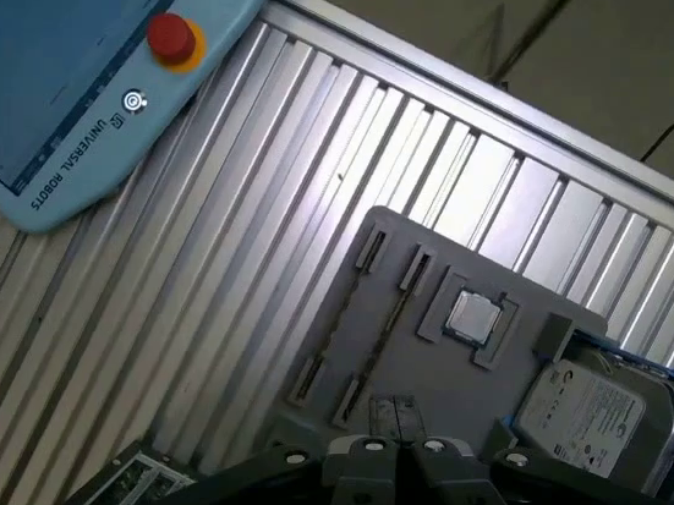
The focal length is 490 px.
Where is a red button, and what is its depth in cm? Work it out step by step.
Location: (169, 36)
Endpoints: (171, 14), (171, 64)
Apparent size = 64 - 14 = 50 px
True size ≈ 3.0 cm
Distance = focal length · true size / apparent size = 490 · 3.0 / 50 = 29.4 cm
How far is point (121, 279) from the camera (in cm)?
37.1
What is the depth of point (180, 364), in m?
0.373
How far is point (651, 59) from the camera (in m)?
0.972
